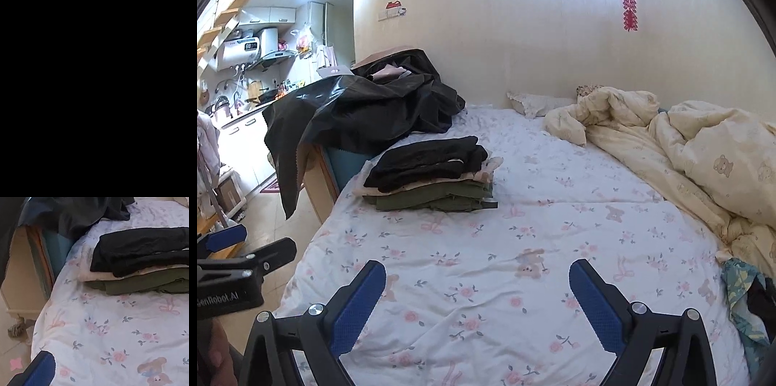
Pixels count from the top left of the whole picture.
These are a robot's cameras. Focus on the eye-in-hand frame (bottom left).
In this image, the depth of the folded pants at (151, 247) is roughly 41cm.
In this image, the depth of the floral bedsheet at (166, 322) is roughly 37cm.
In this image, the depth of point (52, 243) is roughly 46cm.
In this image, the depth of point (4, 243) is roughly 50cm.
